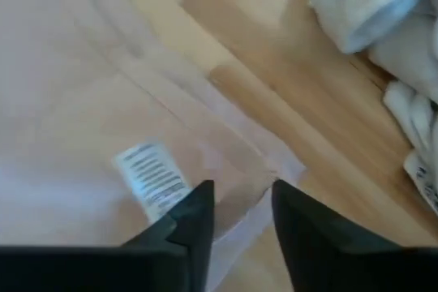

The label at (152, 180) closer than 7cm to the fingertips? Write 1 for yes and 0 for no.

1

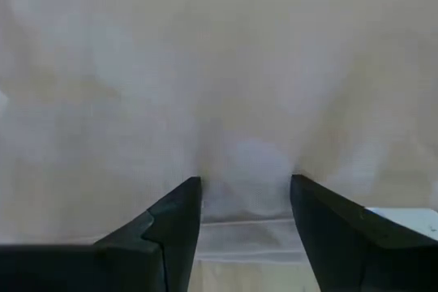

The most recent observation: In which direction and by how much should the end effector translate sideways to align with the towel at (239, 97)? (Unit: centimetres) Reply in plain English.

For the towel at (239, 97): 0.3cm to the left.

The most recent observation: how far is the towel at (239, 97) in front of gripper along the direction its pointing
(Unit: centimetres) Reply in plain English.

1.2cm along the approach axis.

